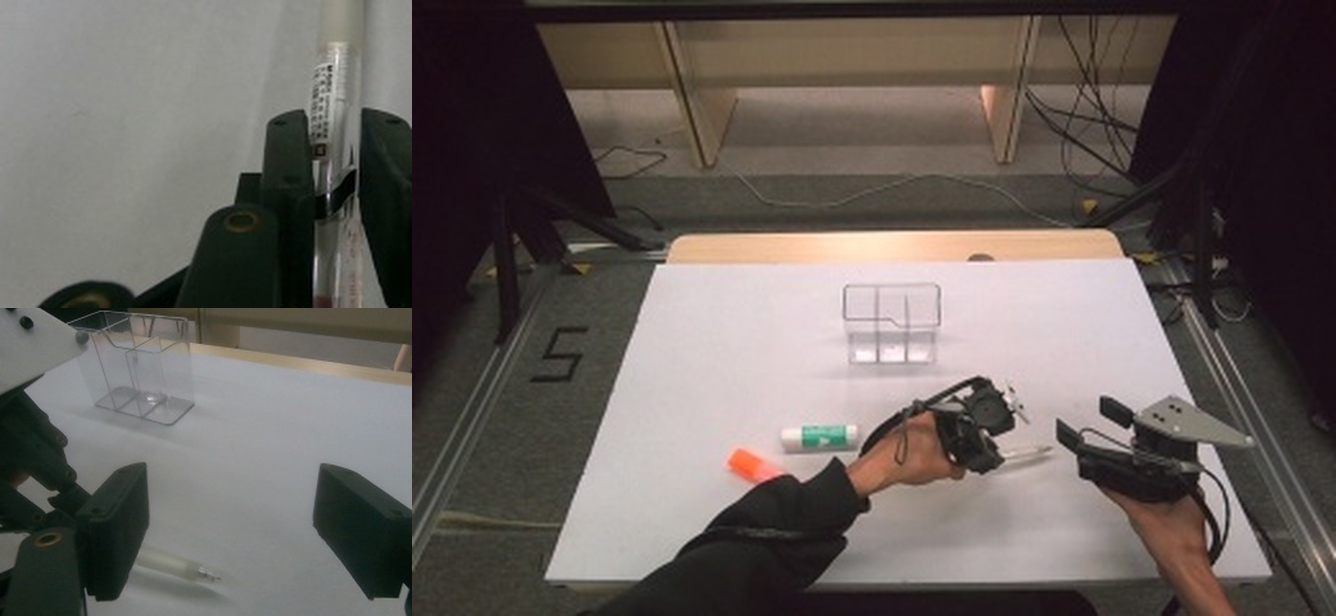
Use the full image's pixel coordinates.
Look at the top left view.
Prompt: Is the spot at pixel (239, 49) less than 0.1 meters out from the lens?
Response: no

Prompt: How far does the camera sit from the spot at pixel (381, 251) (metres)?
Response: Somewhere near 0.076 meters.

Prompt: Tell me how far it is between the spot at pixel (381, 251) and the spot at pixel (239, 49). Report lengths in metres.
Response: I get 0.082 meters.

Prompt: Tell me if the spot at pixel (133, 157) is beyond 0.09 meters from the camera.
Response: yes

